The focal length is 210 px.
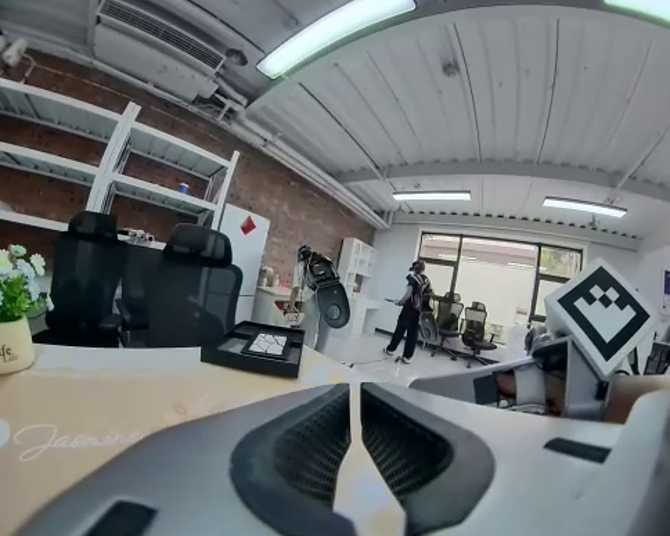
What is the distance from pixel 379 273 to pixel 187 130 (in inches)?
166.88

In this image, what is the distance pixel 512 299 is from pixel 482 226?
157.5cm

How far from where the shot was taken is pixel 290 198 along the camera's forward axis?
305.2 cm

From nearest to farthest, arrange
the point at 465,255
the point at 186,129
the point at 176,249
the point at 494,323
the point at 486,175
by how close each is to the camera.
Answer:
the point at 176,249
the point at 186,129
the point at 486,175
the point at 494,323
the point at 465,255

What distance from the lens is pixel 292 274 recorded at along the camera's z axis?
3.261m

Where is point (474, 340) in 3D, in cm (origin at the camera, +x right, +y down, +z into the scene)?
(239.5, 122.8, 302.7)

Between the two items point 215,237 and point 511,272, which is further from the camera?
point 511,272

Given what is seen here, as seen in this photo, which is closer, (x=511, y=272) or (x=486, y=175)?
(x=486, y=175)

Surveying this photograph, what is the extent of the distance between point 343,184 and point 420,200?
1532 mm

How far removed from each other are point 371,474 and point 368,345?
338.6cm

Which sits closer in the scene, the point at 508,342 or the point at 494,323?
the point at 508,342

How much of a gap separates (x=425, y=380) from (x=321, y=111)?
2758 millimetres

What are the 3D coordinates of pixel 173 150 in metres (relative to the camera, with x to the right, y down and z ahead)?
(-1.405, -1.034, 1.470)

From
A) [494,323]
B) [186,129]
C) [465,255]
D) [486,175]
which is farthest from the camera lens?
[465,255]

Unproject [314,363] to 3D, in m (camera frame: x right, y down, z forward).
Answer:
(-0.056, 0.255, 0.525)

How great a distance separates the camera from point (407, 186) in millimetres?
3386

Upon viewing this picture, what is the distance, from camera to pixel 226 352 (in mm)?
398

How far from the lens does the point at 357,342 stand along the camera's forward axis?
3.397m

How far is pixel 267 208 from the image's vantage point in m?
2.791

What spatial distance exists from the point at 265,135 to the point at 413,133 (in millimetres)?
1700

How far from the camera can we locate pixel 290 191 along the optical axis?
3.041 meters

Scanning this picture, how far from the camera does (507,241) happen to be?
3.433 m

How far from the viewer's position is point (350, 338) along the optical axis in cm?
357.7
